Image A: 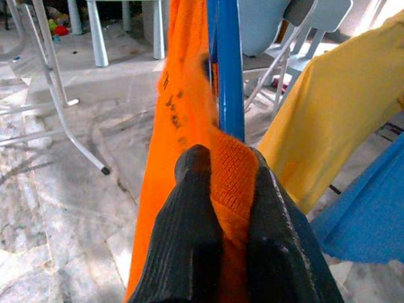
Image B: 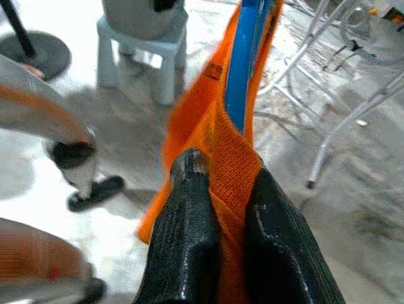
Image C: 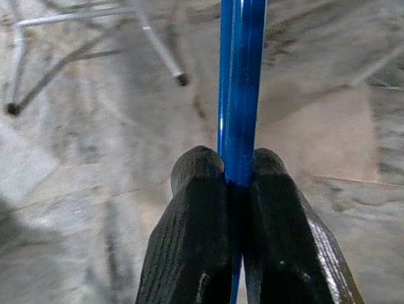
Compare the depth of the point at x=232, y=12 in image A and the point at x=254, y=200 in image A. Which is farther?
The point at x=232, y=12 in image A

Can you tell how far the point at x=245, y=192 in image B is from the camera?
64 mm

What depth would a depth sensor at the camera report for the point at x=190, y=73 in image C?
959 mm

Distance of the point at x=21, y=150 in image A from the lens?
1124 mm

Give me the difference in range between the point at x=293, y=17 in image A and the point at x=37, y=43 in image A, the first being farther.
145 mm

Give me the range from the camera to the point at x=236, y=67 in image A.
94 mm

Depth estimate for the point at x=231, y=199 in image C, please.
76 mm

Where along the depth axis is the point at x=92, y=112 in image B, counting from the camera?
1029 mm

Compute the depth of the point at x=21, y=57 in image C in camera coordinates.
879 mm

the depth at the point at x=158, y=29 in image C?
1028 mm

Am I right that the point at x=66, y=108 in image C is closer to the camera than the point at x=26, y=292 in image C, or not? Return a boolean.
False

